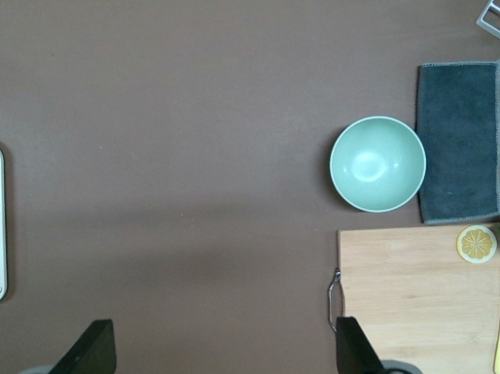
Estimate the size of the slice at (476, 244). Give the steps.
Physical size ≈ 5.8 cm
Edges: (457, 244), (496, 244)
Size in the image = 496 - 457 = 39 px
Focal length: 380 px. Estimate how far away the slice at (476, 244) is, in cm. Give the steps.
Distance from the camera = focal length * physical size / size in the image = 380 * 5.8 / 39 = 56.5 cm
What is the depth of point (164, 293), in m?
0.591
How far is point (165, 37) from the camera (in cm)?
56.8
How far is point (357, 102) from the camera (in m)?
0.567
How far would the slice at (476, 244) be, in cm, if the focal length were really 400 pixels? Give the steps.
Distance from the camera = focal length * physical size / size in the image = 400 * 5.8 / 39 = 59.5 cm
